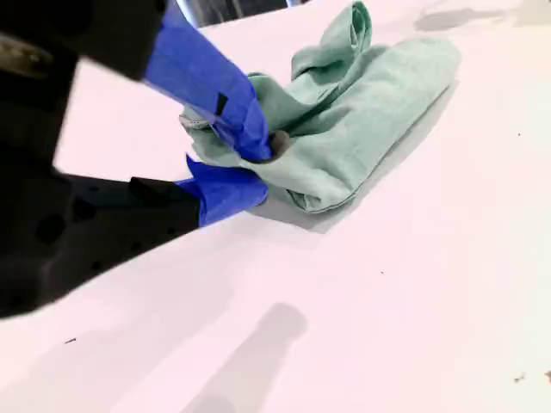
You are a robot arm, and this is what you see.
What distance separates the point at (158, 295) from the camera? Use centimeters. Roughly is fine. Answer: Roughly 20 cm from the viewpoint.
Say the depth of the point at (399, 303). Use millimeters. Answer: 151 mm.
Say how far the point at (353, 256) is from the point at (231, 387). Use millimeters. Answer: It comes to 80 mm.
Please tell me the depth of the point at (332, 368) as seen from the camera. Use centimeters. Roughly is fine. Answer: 14 cm.
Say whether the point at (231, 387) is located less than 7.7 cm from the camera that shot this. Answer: No.
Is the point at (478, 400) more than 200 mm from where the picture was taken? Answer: No.
